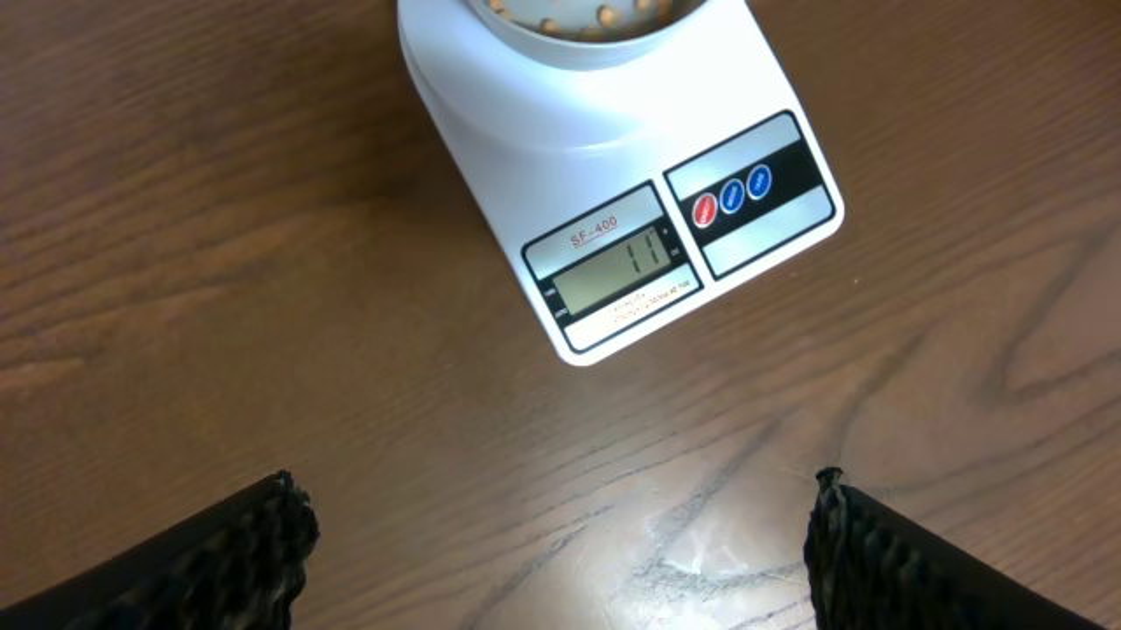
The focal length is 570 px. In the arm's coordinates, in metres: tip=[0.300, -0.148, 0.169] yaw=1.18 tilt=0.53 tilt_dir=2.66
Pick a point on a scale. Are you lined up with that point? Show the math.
Scale: at (596, 158)
Spot straight below the gripper: (544, 412)
Error right in the picture ≈ 0.021 m
Error up in the picture ≈ 0.115 m
Picture right, in the arm's axes = (cos(yaw), sin(yaw)) = (cos(1.18), sin(1.18)) = (0.381, 0.925)
Picture up, in the arm's axes = (-sin(yaw), cos(yaw)) = (-0.925, 0.381)
Move = error right × picture right + error up × picture up = 0.021 × (0.381, 0.925) + 0.115 × (-0.925, 0.381) = (-0.098, 0.063) m
Target = tip + move = (0.300, -0.148) + (-0.098, 0.063) = (0.202, -0.085) m
Length of the move = √((-0.098)² + 0.063²) = 0.117 m
Lined up (within 0.02 m)? 0.117 ≥ 0.02, so no
